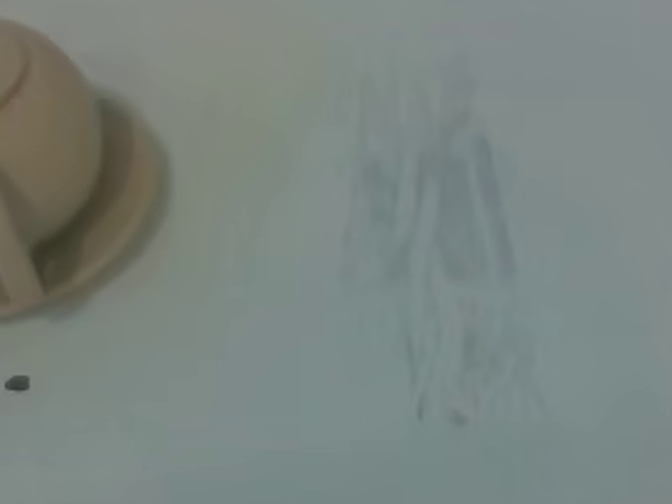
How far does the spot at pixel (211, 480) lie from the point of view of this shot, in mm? 443
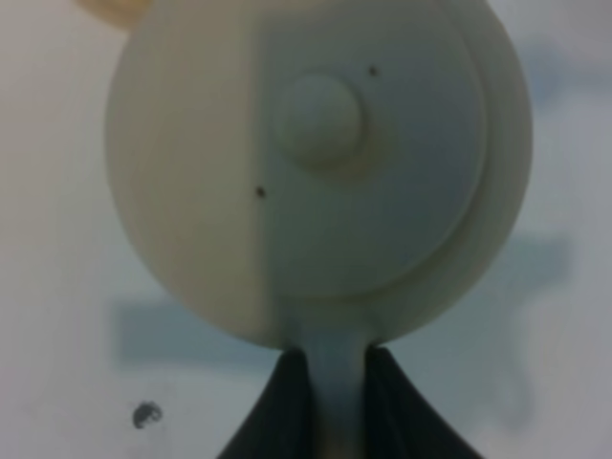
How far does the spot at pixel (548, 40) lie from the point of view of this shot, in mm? 287
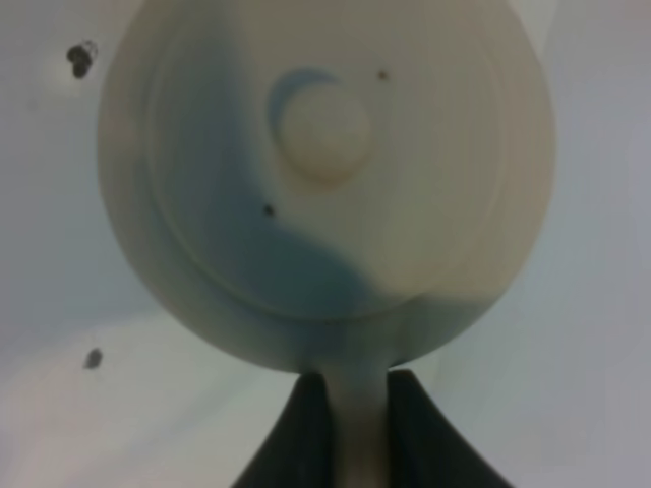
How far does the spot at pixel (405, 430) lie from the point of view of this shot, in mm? 94
